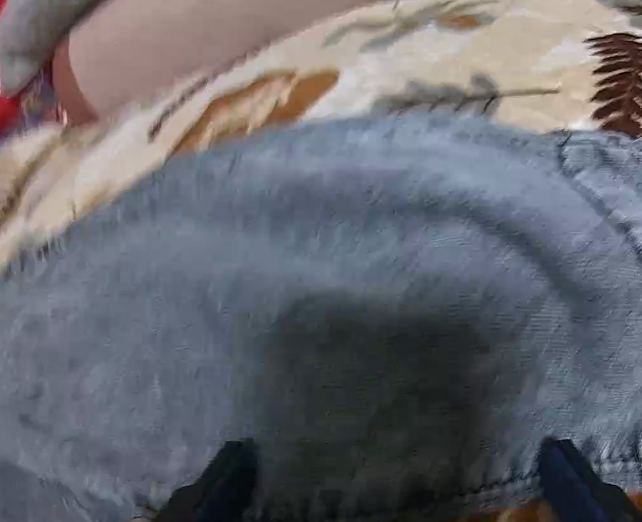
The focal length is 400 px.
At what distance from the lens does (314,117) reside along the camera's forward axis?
23.7 cm

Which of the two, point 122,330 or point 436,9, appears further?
point 436,9

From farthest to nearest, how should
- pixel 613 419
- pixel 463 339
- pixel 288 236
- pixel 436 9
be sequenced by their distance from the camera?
pixel 436 9 → pixel 288 236 → pixel 463 339 → pixel 613 419

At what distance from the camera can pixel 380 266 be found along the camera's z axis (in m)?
0.132

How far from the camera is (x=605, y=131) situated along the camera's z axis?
15.6 cm

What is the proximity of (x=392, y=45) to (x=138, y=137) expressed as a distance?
24.5 centimetres

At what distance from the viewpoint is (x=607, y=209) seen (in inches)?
4.37

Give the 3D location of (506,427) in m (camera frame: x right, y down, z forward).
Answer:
(0.049, 0.044, 0.089)

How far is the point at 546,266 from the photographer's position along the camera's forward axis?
0.355ft

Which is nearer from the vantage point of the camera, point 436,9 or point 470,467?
point 470,467

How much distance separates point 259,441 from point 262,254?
0.234 feet

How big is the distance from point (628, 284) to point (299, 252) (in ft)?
0.375

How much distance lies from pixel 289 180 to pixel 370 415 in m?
0.101

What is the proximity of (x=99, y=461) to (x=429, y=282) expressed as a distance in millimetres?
160

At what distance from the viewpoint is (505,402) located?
0.093 m

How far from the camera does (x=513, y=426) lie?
0.089 meters

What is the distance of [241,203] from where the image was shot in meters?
0.173

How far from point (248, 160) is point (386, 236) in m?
0.082

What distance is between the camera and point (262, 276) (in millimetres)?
148

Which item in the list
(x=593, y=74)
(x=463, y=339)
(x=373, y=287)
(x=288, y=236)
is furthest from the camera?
(x=593, y=74)

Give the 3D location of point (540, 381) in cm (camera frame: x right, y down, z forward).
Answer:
(6.0, 3.2, 9.2)

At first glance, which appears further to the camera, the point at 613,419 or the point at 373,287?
the point at 373,287

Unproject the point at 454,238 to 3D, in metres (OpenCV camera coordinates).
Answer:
(0.044, -0.008, 0.126)
